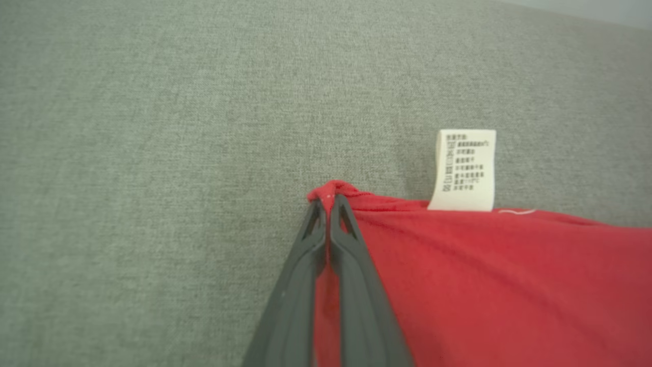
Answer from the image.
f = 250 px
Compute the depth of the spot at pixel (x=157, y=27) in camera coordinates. About 135 mm
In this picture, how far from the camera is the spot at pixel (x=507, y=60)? About 136 mm
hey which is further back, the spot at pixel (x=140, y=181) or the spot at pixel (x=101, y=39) The spot at pixel (x=101, y=39)
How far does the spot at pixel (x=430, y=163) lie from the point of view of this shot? About 107 mm
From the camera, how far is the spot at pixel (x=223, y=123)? About 110 mm
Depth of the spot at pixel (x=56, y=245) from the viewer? About 89 mm
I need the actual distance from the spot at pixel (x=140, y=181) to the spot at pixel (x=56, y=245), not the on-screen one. About 37 mm
